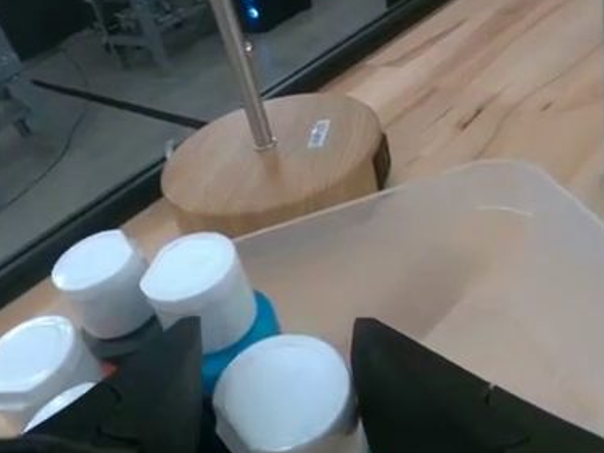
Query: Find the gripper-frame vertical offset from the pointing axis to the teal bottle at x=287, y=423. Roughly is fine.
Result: 6 mm down
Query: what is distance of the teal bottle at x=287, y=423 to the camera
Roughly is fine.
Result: ~94 mm
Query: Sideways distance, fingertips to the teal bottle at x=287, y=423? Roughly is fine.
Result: 2 mm left
